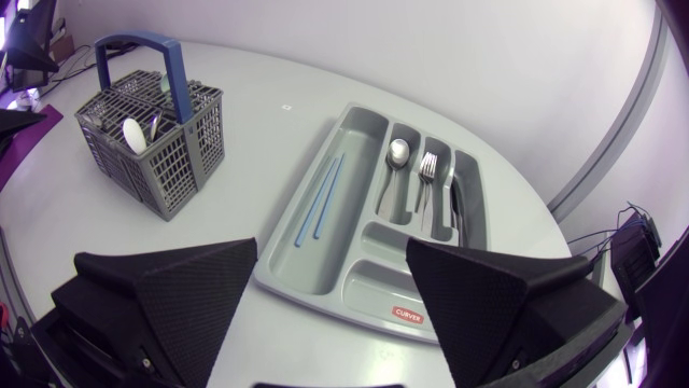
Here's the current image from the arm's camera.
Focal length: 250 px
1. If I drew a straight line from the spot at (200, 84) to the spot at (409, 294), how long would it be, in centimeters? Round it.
My estimate is 39 centimeters.
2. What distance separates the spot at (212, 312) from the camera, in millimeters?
63 millimeters from the camera.
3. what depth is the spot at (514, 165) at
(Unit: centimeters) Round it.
Roughly 69 centimeters.
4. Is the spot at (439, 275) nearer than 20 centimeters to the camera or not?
Yes
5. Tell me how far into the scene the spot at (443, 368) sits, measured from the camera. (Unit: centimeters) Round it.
It's about 21 centimeters away.
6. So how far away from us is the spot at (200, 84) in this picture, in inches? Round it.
It's roughly 11 inches from the lens.
